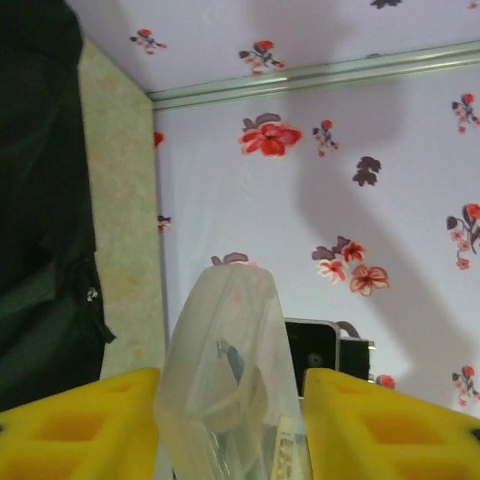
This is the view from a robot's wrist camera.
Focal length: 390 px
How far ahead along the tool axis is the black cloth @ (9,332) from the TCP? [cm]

13.8

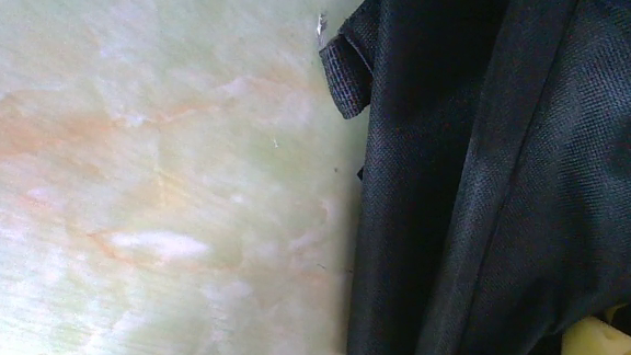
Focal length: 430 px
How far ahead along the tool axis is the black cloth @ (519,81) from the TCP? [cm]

6.5

